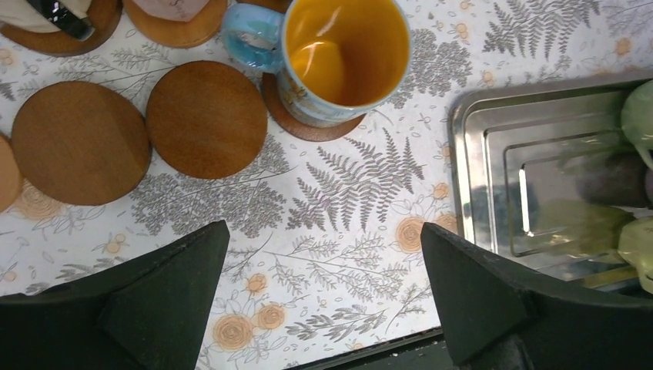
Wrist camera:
> To move the tray at pixel x=536, y=132 off the picture by the shortest route, should it be slid left or right?
Options: right | left
right
> Does the part of the tray at pixel x=536, y=132 fall inside the left half of the frame?
Options: yes | no
no
> Which word, right or left, makes 'the light blue cup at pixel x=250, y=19 is not to the ___ of the gripper' true from the camera's view?
Options: left | right
right
> Is nudging the light blue cup to the right in the camera frame the way to close the gap between it and the gripper?
Options: yes | no
yes
